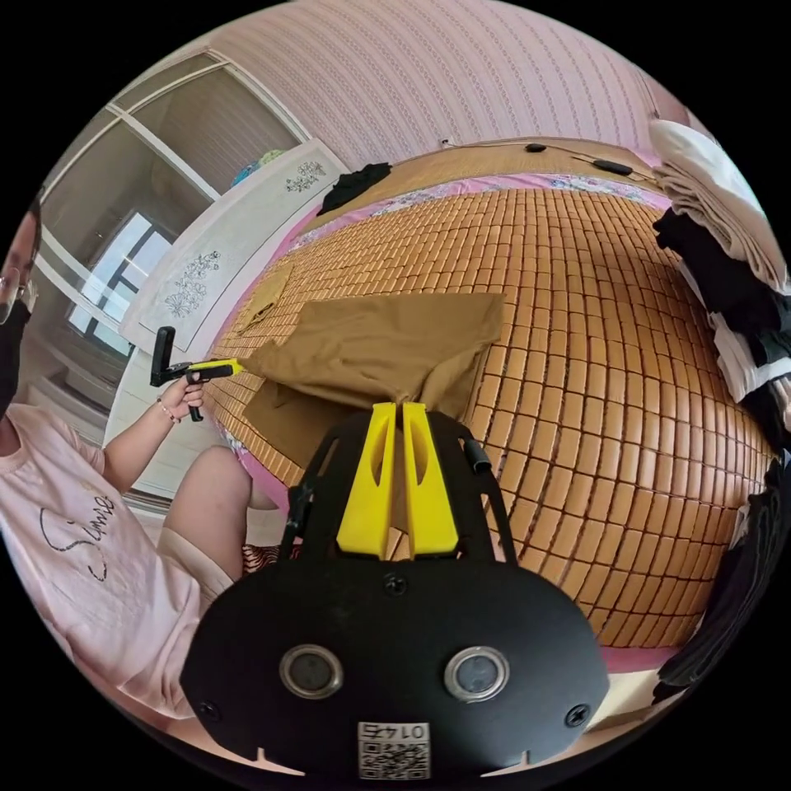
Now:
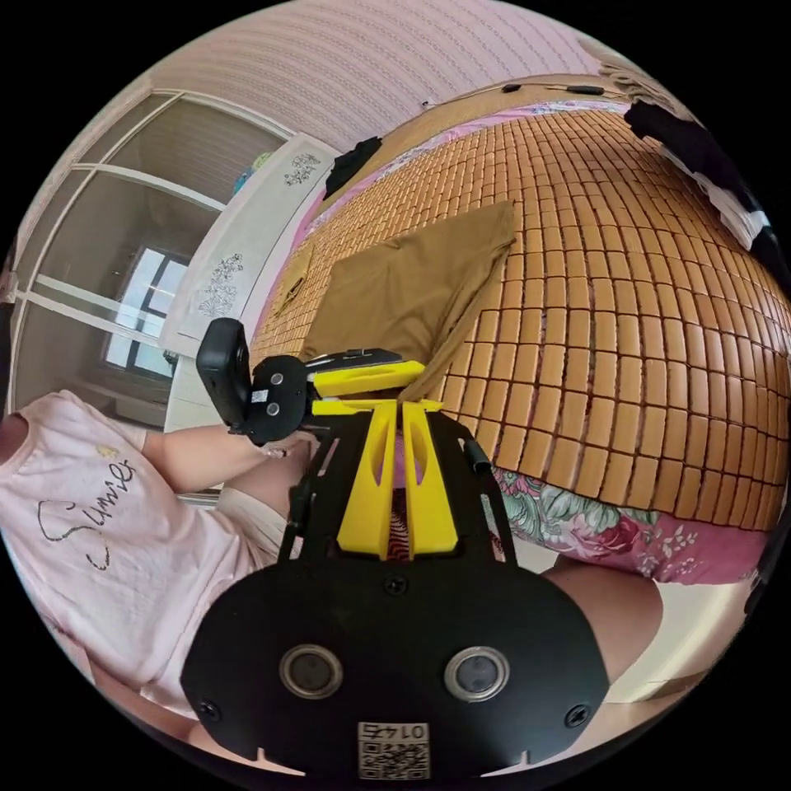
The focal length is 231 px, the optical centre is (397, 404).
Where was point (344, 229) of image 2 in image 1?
[327, 262]
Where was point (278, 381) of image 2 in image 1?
moved
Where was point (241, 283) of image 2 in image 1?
[212, 284]
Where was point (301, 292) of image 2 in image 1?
[268, 319]
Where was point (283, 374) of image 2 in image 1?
moved
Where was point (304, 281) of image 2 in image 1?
[274, 307]
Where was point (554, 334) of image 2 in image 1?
[509, 480]
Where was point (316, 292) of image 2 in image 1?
[283, 328]
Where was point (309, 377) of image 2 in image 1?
moved
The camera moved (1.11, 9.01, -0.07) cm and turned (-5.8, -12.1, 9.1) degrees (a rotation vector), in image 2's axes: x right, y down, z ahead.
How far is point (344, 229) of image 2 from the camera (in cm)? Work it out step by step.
Match in image 1: (327, 262)
Lens distortion: too large to triangulate
Depth by eye ≈ 57.1 cm
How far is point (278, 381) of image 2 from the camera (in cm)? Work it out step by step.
Match in image 1: it moved, so can't triangulate
Depth by eye ≈ 19.0 cm
